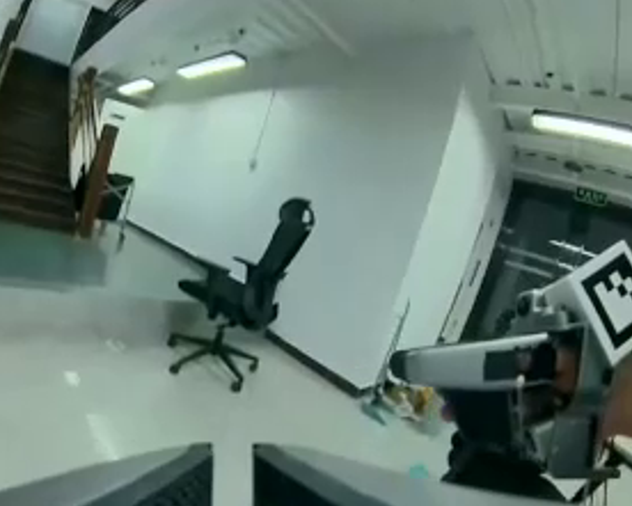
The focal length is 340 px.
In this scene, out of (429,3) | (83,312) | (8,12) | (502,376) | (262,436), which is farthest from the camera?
(8,12)

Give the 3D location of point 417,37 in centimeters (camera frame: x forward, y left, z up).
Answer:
(263.1, -87.9, 173.7)

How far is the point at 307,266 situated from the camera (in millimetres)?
2907

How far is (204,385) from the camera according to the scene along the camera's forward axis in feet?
5.99

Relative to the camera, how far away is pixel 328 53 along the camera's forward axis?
3.16 metres

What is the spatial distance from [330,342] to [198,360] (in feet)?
3.41

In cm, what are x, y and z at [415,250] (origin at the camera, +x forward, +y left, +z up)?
(245.3, -69.8, 1.9)

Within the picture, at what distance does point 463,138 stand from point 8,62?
6.83 metres

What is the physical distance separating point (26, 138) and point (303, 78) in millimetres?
3616

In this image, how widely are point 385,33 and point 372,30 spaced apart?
115mm

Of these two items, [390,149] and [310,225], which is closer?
[310,225]

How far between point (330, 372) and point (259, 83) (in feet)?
10.27

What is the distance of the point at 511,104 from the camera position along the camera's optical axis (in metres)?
2.85

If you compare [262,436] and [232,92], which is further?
[232,92]

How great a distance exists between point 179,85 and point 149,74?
599 mm

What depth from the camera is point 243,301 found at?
1.85 metres

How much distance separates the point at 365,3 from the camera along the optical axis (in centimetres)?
238.6

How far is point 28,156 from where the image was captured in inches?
129.71

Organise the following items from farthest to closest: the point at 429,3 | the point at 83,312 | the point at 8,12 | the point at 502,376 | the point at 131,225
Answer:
the point at 131,225 → the point at 8,12 → the point at 429,3 → the point at 83,312 → the point at 502,376

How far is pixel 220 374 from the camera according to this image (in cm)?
205.0

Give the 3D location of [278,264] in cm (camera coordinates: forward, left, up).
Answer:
(195.3, 21.1, -6.4)

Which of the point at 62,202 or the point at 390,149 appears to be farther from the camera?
the point at 62,202

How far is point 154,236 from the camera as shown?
4.67 m
